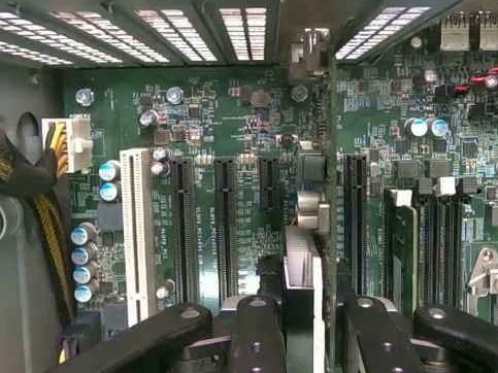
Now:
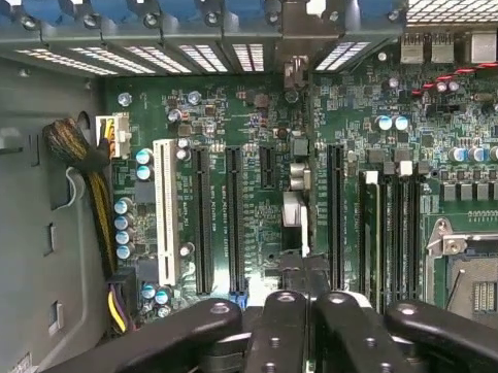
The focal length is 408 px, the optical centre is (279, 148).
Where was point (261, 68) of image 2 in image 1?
[261, 56]
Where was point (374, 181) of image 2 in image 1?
[407, 203]
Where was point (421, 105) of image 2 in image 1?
[462, 105]
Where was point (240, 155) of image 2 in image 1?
[234, 168]
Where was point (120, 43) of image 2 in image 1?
[41, 5]
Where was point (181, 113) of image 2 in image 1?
[158, 115]
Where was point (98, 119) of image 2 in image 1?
[45, 122]
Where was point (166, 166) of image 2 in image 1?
[137, 183]
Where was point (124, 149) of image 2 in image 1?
[82, 162]
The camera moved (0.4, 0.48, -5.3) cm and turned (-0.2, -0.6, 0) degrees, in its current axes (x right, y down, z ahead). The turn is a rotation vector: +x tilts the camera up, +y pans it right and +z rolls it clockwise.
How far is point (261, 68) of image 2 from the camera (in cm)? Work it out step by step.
Match in image 1: (261, 56)
Lens distortion: small
With the camera's turn undone = (261, 56) rotated by (0.2, 0.6, 0) degrees = (265, 55)
Parallax in y = 55 - 68 = -13 px
Pixels from centre = 55 - 148 = -93 px
Depth = (focal length · move down - pixels from centre · move ahead) / parallax = (408 · 0.48 - (-93) · (-5.3)) / (-13) = (195.84 - 492.9) / (-13) = -297.06 / (-13) = 22.9 cm
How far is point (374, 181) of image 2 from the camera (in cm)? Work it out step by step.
Match in image 1: (407, 203)
Lens distortion: small
With the camera's turn undone = (407, 203) rotated by (0.2, 0.6, 0) degrees = (412, 202)
Parallax in x = 412 - 374 = 38 px
Pixels from centre = 412 - 279 = 133 px
Depth = (focal length · move right - pixels from centre · move ahead) / parallax = (408 · 0.4 - 133 · (-5.3)) / 38 = (163.2 - (-704.9)) / 38 = 868.1 / 38 = 22.8 cm
